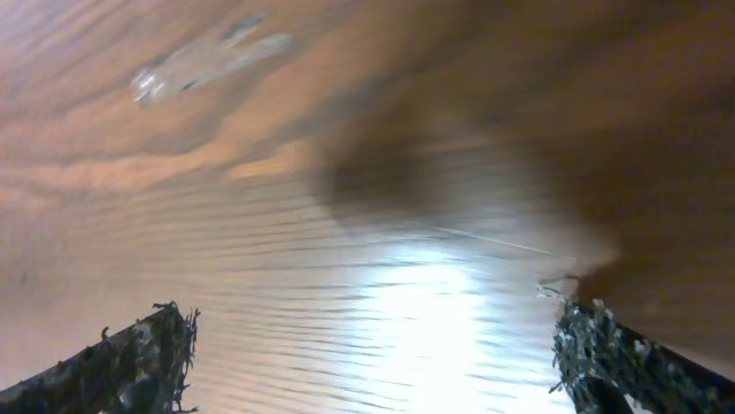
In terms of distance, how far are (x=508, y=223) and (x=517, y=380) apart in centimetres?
4.9

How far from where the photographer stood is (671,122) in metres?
0.082

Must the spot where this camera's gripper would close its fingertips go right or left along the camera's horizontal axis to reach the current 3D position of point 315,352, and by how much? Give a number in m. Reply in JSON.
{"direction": "left", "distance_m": 0.019}

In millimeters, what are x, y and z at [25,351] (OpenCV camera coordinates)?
(-264, 114, 289)

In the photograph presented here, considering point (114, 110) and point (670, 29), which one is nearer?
point (670, 29)

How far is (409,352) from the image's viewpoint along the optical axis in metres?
0.127

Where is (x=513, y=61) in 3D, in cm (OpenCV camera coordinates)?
(3.8, -3.6, 9.3)

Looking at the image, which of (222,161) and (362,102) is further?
(222,161)

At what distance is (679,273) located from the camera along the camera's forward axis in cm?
8.7

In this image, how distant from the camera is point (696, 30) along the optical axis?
3.04 inches

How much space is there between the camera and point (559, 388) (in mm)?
106

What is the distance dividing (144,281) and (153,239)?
28mm

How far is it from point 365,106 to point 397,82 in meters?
0.012

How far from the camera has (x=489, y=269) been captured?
108 mm

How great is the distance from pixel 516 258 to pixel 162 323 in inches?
3.61

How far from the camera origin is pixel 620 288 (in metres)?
0.094

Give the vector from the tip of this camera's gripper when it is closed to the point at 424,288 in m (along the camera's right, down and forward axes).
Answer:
(0.019, -0.008, 0.024)

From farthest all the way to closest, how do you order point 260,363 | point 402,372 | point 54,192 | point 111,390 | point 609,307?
point 54,192 → point 260,363 → point 402,372 → point 609,307 → point 111,390

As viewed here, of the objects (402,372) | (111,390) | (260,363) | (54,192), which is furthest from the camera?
(54,192)

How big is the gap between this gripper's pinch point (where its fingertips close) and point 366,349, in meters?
0.044

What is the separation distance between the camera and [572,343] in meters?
0.089

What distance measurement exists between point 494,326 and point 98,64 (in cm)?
20.0

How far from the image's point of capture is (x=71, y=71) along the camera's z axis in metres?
0.181

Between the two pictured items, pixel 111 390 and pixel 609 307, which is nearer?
pixel 111 390

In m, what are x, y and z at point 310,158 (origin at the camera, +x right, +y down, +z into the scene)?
(-0.018, -0.016, 0.128)

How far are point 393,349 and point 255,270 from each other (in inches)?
2.50

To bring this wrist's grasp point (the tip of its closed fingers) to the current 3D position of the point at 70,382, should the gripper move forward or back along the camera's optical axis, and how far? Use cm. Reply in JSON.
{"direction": "back", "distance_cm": 3.5}
